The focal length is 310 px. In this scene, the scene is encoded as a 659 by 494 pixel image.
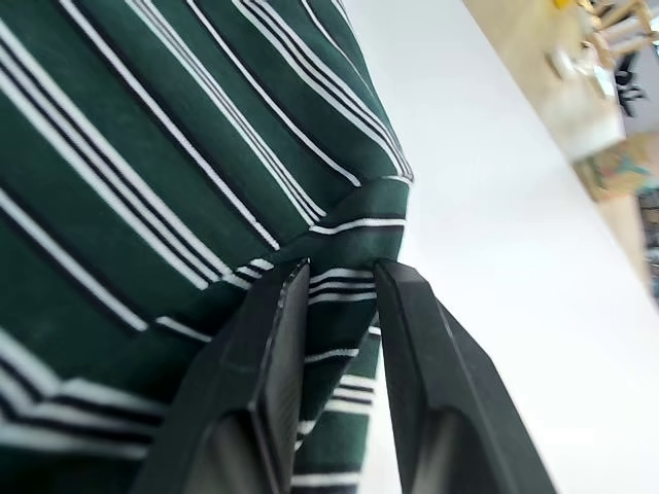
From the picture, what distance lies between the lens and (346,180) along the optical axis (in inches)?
4.73

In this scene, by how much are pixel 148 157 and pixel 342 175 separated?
2.52 inches

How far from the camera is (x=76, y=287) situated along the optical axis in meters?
0.07

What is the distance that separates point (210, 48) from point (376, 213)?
3.19 inches

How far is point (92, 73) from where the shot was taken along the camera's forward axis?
0.277 ft

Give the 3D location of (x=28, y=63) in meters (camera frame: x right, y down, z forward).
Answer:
(-0.077, -0.050, 0.077)

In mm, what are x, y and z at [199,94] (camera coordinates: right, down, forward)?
(-42, -53, 99)

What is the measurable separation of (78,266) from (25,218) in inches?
0.59

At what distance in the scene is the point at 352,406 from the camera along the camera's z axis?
93mm

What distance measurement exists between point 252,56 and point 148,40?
1.42 inches

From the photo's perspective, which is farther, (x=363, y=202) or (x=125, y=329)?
(x=363, y=202)

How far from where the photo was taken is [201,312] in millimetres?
85

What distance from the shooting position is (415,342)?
61 mm

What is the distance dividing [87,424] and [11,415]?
0.01 meters

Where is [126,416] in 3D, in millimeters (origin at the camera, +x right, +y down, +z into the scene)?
(-49, 36, 73)

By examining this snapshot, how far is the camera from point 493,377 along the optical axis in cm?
5.8

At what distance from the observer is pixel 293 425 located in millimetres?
72

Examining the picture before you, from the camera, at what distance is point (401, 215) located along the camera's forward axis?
0.12 m

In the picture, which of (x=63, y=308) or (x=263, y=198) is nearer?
(x=63, y=308)

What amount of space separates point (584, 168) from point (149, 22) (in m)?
0.43

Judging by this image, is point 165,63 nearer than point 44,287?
No
